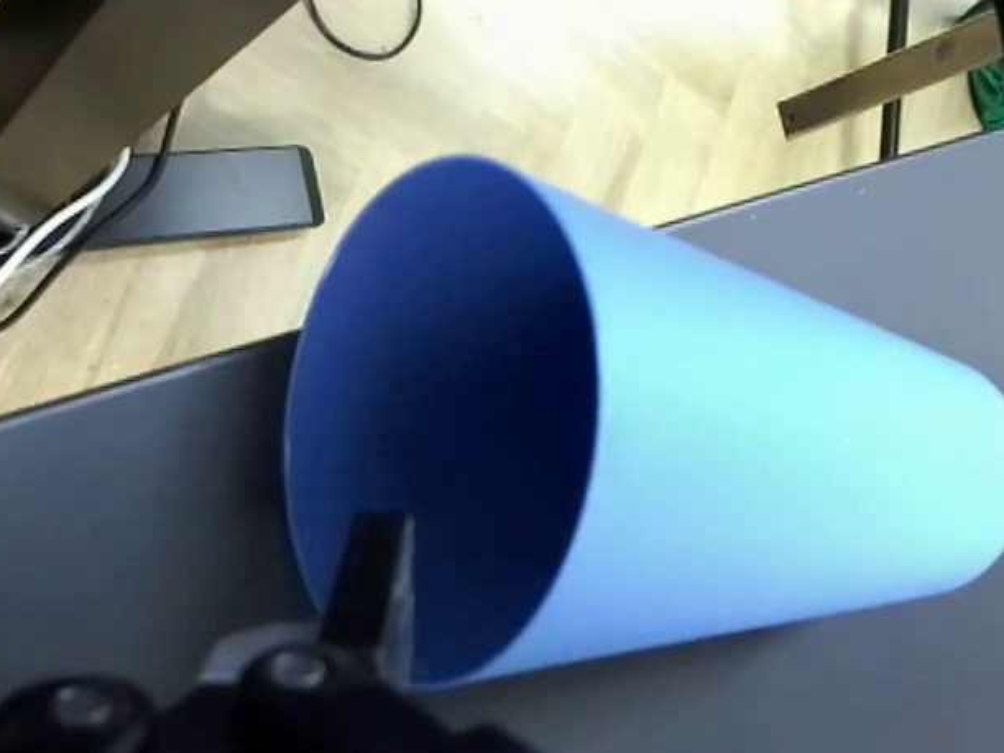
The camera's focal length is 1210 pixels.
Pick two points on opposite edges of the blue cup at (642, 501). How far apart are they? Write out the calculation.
Actual size: about 12.9 cm
Opposite edges: (296, 357), (886, 603)
Size in the image = sqrt((886 - 296)^2 + (603 - 357)^2) = 639 px
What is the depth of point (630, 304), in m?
0.171
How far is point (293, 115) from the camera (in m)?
1.080
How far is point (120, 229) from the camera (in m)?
0.952
